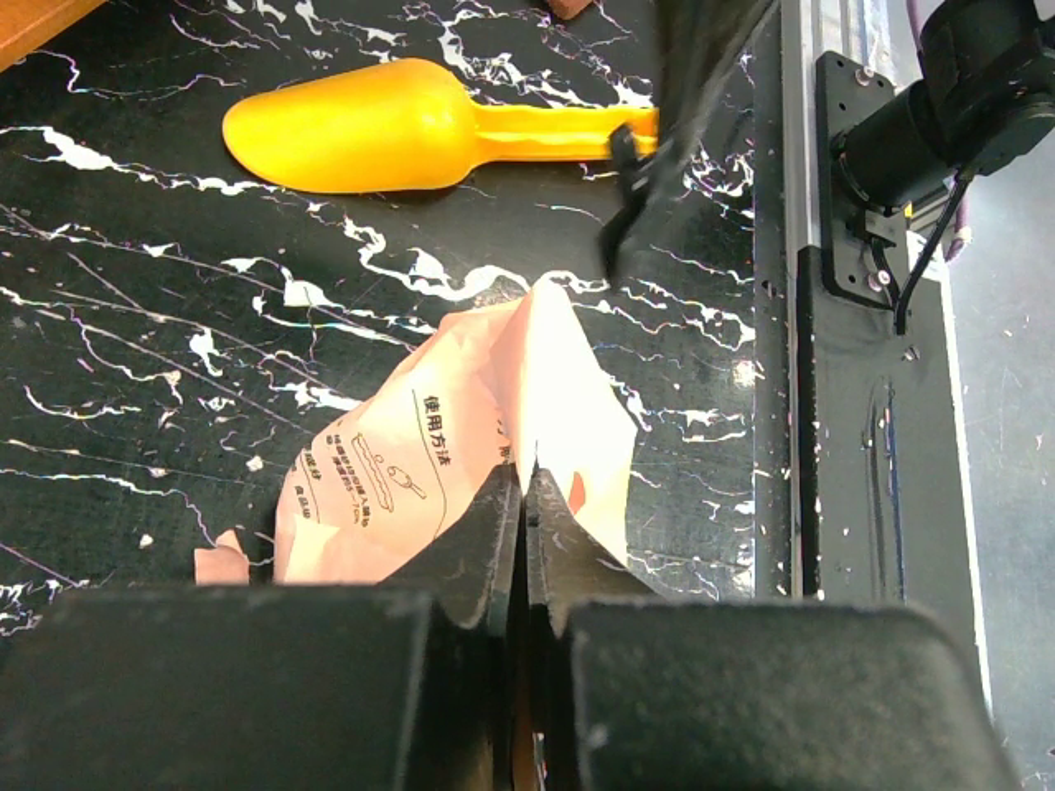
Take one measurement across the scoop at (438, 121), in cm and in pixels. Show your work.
Real span ≈ 5.6 cm
Endpoints: (436, 64), (442, 186)
Apparent span = √((442 - 436)² + (186 - 64)²) = 122 px
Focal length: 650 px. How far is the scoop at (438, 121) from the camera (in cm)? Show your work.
Distance = focal length × real span / apparent span = 650 × 5.6 / 122 = 29.8 cm
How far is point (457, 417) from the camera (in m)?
0.168
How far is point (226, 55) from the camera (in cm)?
31.1
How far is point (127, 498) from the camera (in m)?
0.249
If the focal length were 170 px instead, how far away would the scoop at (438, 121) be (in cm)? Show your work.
Distance = focal length × real span / apparent span = 170 × 5.6 / 122 = 7.8 cm
